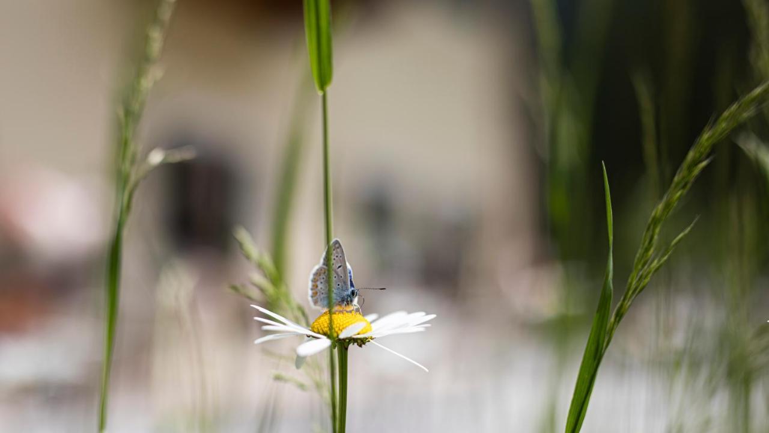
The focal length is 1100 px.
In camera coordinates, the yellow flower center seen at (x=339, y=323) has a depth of 26.5cm.
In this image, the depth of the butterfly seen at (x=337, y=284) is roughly 28.5cm.
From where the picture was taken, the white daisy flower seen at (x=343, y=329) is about 25.8cm away.
